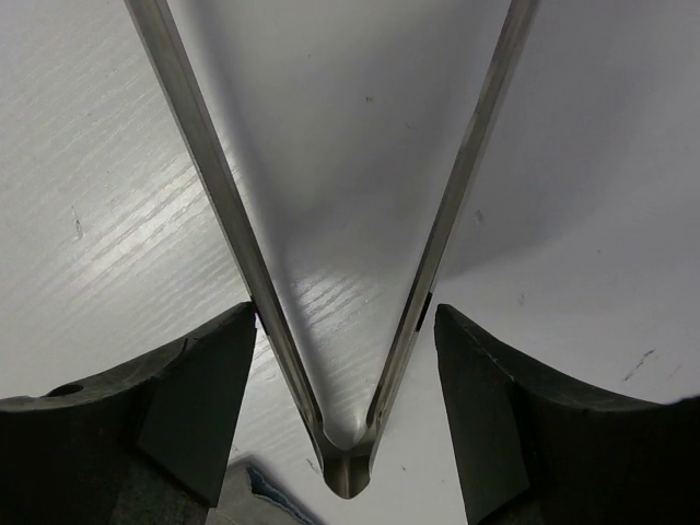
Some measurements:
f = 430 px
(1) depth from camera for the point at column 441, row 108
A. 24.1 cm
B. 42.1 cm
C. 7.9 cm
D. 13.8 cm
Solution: D. 13.8 cm
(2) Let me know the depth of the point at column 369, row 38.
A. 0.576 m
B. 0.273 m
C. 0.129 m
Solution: C. 0.129 m
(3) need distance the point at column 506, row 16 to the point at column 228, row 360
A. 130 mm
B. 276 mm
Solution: A. 130 mm
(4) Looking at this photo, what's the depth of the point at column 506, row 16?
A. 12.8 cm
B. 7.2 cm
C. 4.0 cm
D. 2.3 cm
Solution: A. 12.8 cm
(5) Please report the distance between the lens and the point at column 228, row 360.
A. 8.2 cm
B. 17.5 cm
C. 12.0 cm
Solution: C. 12.0 cm
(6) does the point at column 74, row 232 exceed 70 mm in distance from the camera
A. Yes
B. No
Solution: A. Yes
